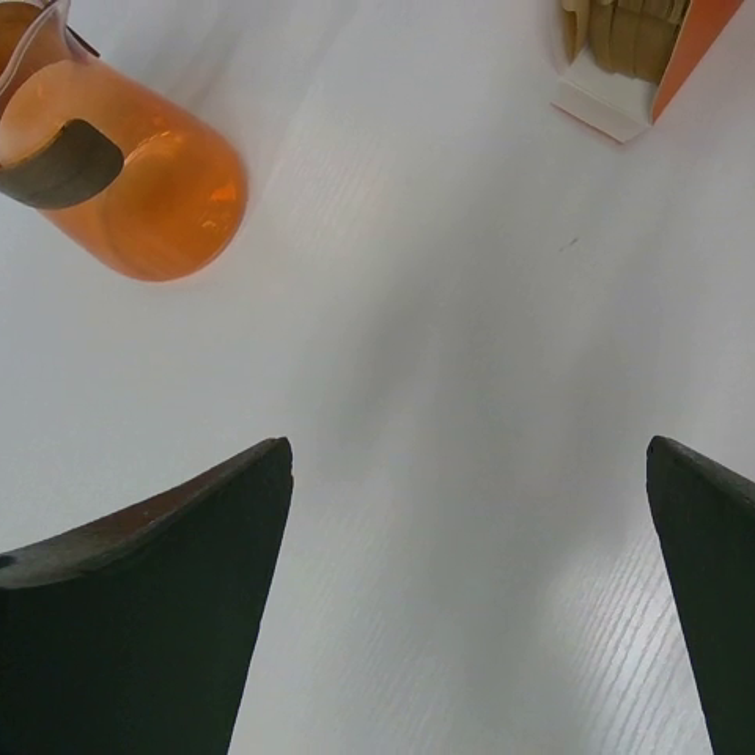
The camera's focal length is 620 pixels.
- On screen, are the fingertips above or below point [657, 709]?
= above
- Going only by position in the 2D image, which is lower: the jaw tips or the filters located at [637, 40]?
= the jaw tips
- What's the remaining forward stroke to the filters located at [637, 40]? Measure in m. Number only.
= 0.210
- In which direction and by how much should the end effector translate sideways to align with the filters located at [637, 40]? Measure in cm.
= right 7.6
